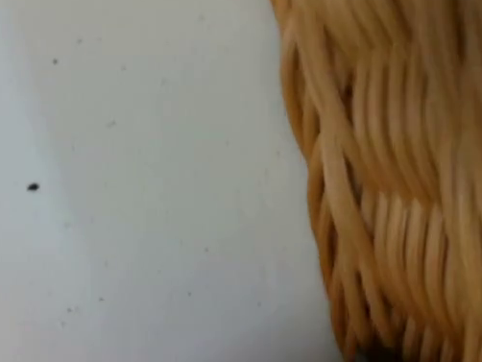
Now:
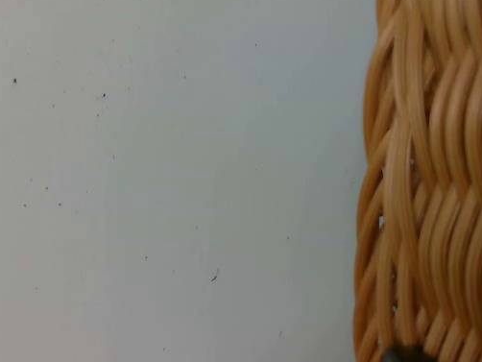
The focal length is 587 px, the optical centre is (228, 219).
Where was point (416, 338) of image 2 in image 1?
moved
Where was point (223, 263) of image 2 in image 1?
out of view
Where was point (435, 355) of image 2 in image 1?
on the gripper
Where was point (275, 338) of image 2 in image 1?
out of view
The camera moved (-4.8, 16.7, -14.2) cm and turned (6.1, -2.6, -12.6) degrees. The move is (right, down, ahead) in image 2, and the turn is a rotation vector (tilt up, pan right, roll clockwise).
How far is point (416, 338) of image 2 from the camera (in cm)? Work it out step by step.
Match in image 1: it moved, so can't triangulate
Depth by eye ≈ 12.5 cm
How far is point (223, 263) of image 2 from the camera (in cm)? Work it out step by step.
Match in image 1: out of view, so can't triangulate
Depth by eye ≈ 26.3 cm
